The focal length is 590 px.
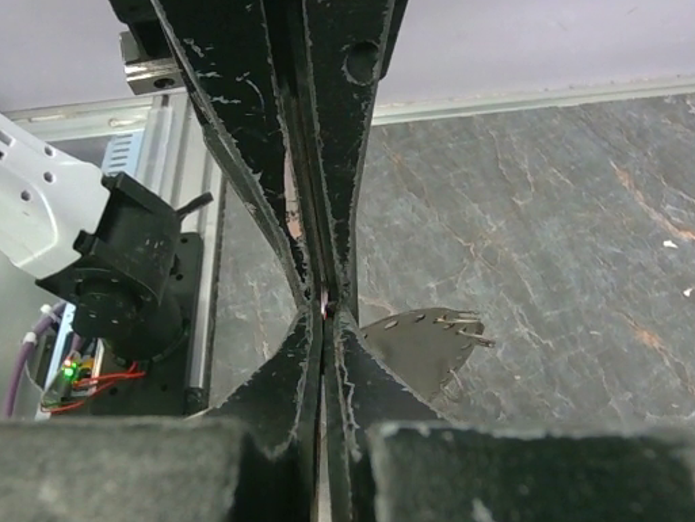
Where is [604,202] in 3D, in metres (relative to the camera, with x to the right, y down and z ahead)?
(0.227, -0.052, 0.521)

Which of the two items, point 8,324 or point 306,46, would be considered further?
point 8,324

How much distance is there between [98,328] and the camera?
38.6 centimetres

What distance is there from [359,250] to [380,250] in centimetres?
1.8

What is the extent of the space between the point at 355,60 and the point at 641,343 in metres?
0.400

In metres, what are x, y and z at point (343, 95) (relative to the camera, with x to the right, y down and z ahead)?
(-0.001, -0.035, 0.125)

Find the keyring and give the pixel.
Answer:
(420, 336)

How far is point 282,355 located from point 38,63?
64.0cm

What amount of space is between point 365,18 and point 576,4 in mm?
575

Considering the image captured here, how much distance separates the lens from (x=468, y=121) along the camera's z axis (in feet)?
1.957

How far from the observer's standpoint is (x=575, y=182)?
53.7cm

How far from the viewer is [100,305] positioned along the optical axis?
0.361m

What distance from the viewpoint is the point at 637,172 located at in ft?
1.768

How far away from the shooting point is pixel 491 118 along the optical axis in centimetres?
59.6

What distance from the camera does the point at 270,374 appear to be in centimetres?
9.7

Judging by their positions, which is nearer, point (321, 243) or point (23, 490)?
point (23, 490)

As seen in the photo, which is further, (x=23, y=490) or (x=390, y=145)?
(x=390, y=145)

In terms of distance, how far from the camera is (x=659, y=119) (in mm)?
577
